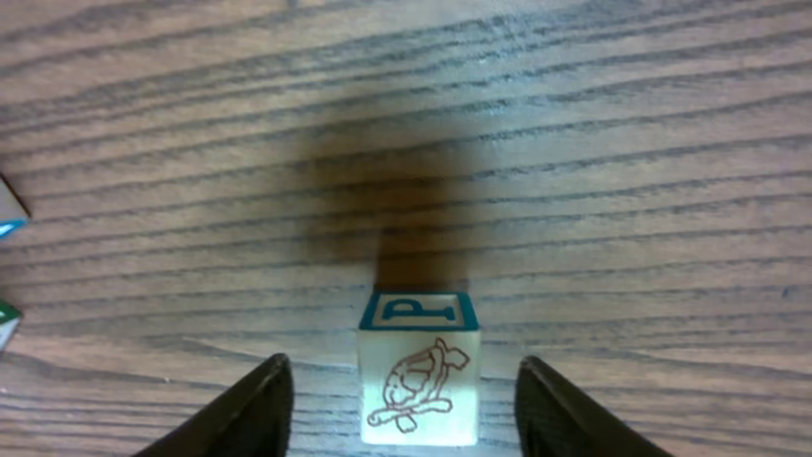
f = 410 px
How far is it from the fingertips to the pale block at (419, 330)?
12 mm
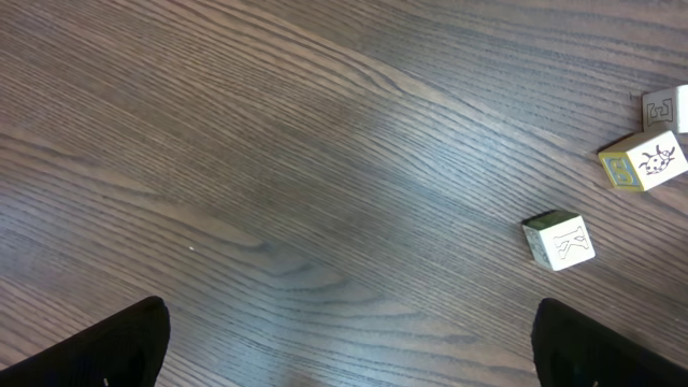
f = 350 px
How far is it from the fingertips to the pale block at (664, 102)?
271 mm
